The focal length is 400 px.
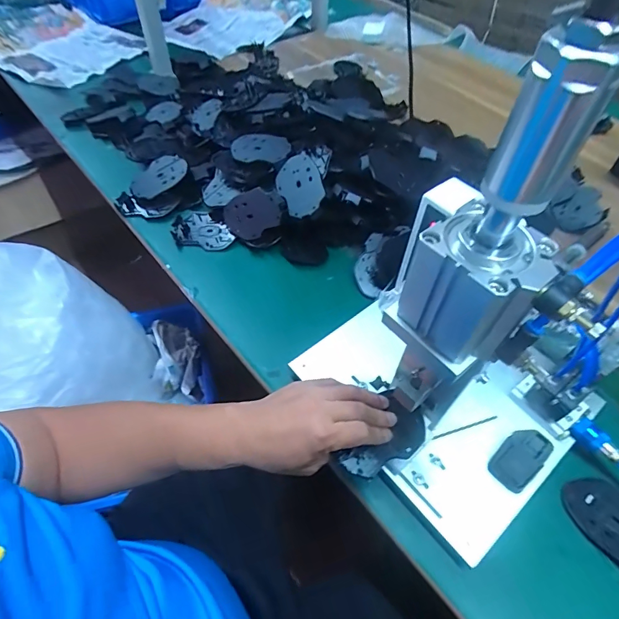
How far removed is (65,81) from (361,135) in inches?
32.81

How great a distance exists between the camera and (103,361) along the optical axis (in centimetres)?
82.5

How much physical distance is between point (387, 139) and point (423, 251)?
561 mm

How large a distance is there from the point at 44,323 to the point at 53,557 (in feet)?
1.870

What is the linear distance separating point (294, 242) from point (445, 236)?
44.7cm

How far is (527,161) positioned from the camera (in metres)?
0.187

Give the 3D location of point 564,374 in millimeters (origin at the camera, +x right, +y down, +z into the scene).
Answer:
(288, 73, 456)

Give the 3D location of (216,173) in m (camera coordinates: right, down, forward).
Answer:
(-0.167, -0.246, 0.727)

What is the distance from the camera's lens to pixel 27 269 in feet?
2.567

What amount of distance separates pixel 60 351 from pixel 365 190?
2.004 feet

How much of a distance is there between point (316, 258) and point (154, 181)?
35.3cm

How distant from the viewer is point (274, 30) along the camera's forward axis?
4.593 feet

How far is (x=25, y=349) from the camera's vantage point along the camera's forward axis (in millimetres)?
705

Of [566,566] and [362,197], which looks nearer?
[566,566]

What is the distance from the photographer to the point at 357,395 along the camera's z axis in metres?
0.429

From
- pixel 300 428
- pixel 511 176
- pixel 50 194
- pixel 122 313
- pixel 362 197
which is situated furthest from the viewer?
pixel 50 194

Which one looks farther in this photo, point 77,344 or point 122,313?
point 122,313

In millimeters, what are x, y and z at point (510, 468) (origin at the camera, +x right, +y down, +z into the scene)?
(226, 179, 454)

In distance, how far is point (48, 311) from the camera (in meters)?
0.750

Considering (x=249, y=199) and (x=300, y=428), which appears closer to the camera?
(x=300, y=428)

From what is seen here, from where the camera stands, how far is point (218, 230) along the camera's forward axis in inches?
27.95

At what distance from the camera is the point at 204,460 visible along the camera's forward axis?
40.9cm

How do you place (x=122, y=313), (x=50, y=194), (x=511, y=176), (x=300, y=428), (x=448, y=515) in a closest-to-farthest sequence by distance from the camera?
(x=511, y=176) → (x=300, y=428) → (x=448, y=515) → (x=122, y=313) → (x=50, y=194)
